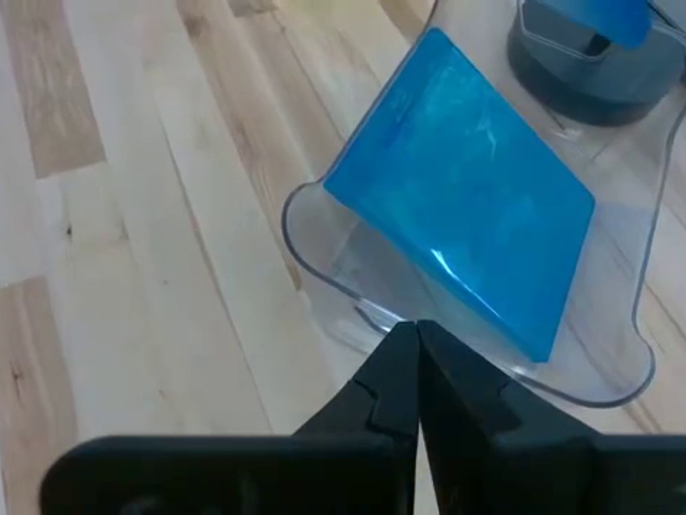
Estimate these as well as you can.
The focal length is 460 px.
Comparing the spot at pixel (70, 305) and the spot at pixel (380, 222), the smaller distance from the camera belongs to the spot at pixel (380, 222).
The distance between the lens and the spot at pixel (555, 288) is 28.8 centimetres.
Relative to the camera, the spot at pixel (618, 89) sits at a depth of 36.6 centimetres.
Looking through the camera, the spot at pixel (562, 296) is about 28.9 centimetres away.
